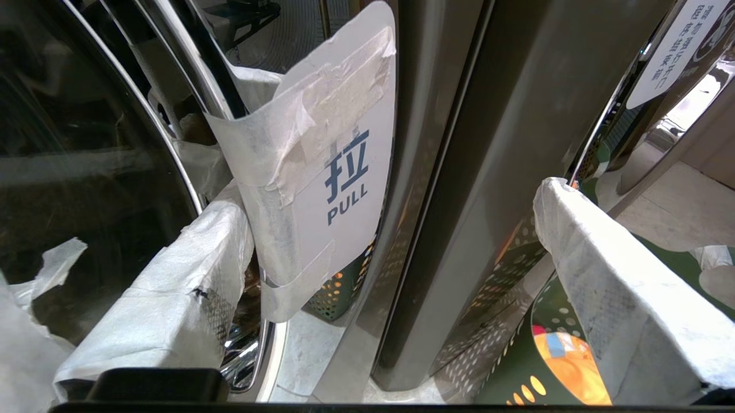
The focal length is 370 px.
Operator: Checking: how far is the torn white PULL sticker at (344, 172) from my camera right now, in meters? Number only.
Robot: 0.115
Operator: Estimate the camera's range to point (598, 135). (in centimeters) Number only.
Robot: 26.2
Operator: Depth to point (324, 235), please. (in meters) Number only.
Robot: 0.125
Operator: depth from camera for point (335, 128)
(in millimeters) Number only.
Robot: 101
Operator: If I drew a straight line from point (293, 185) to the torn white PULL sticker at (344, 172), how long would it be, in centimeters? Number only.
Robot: 2.2
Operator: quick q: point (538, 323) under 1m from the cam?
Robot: yes
